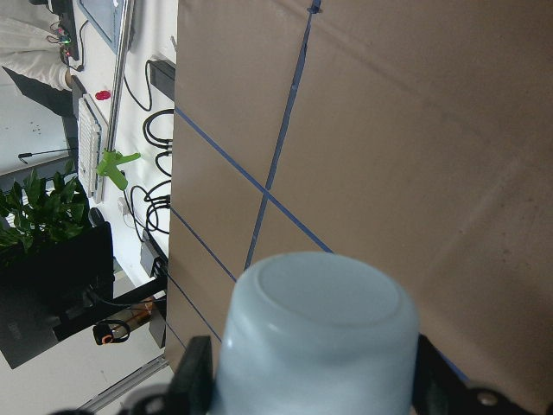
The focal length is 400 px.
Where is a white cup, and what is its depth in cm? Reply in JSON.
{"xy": [321, 332], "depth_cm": 11.0}
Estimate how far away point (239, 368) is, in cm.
11.3
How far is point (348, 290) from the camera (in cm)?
12.7
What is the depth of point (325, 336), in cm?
10.9
